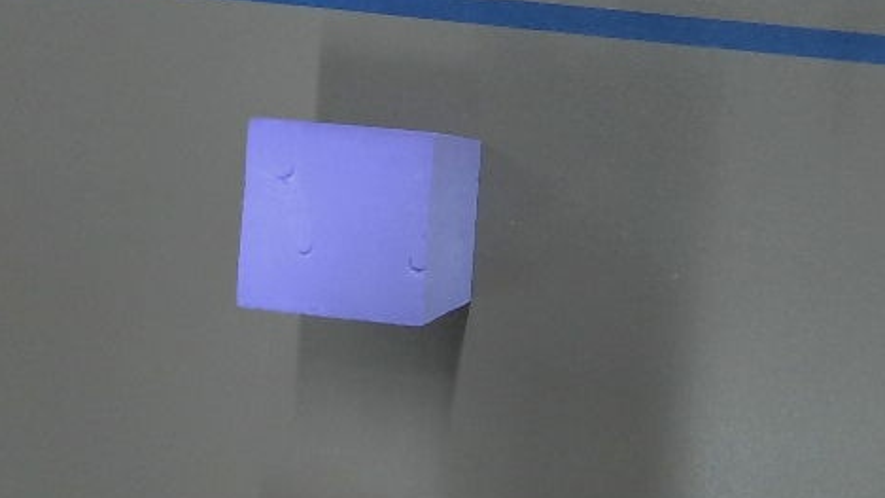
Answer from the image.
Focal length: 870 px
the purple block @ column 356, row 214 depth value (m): 0.27
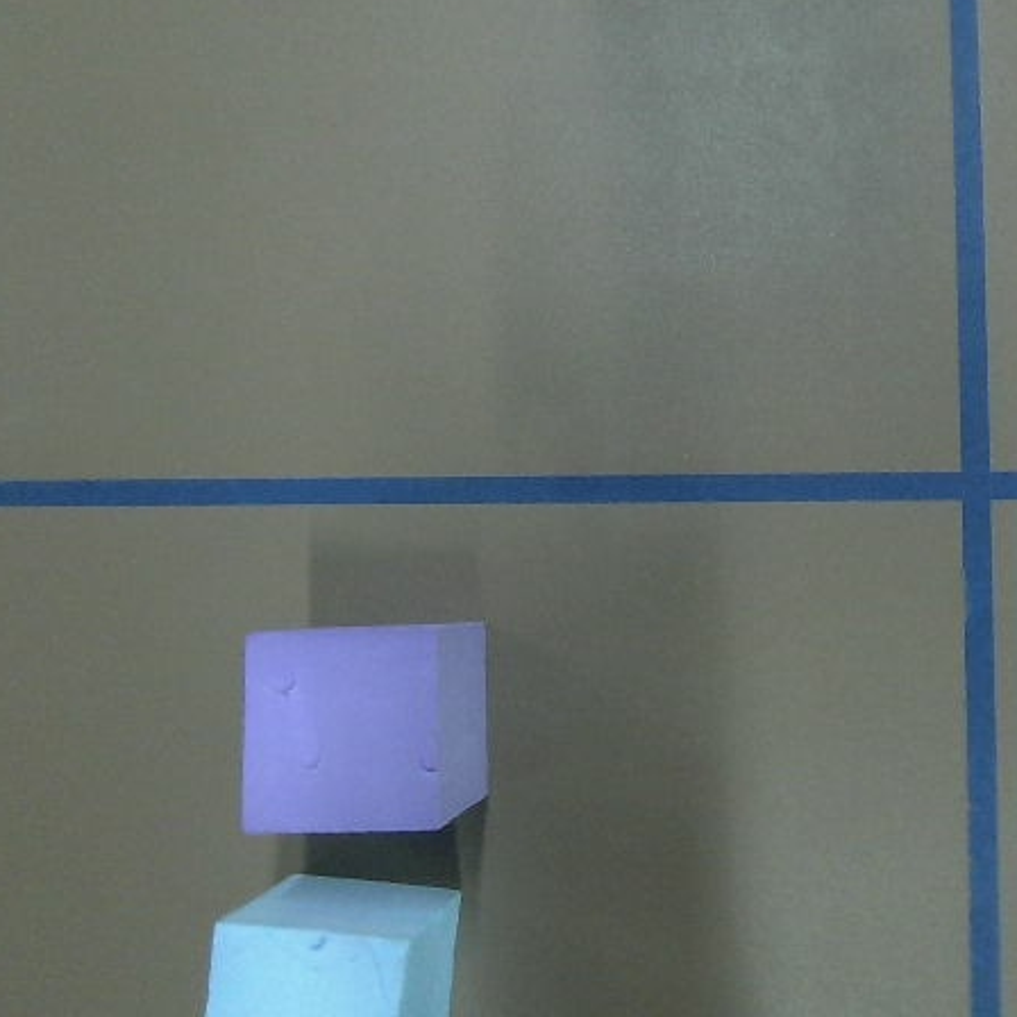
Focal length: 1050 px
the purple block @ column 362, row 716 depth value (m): 0.32
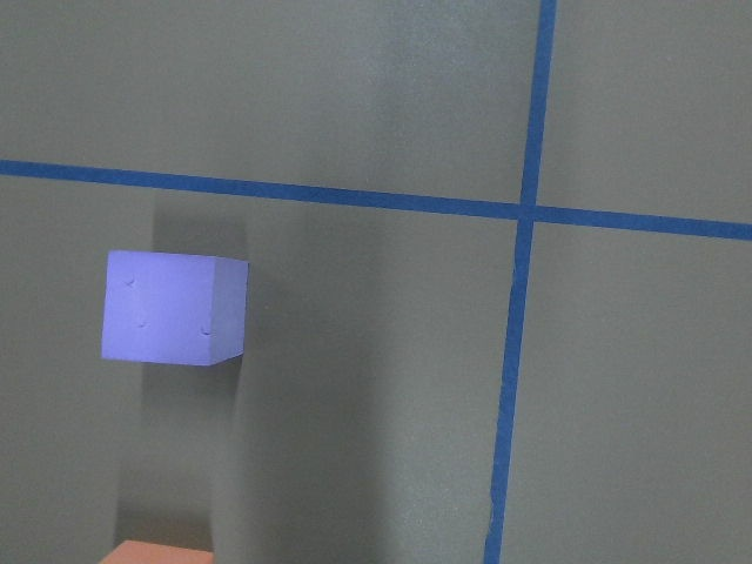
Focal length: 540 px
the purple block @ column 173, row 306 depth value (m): 0.30
